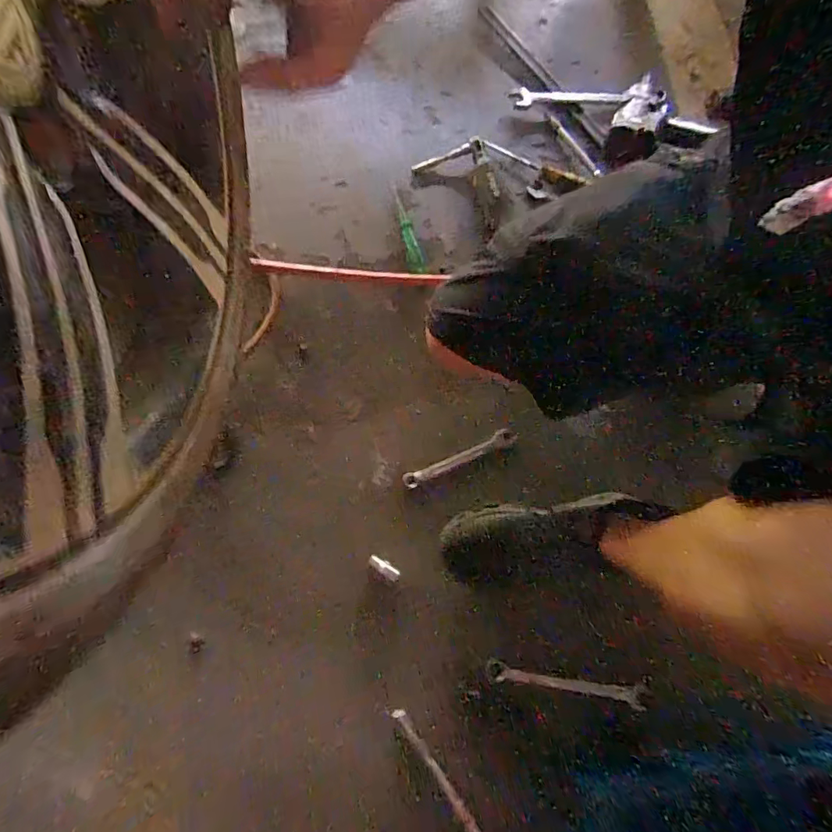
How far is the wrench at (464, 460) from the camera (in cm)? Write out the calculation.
Edge pixels: (404, 485), (515, 433)
Physical size across the view ~ 16.5 cm
Apparent size = sqrt((515 - 404)**2 + (485 - 433)**2) = 123 px
Focal length ~ 460 px
Distance from the camera = focal length * physical size / apparent size = 460 * 16.5 / 123 = 61.7 cm
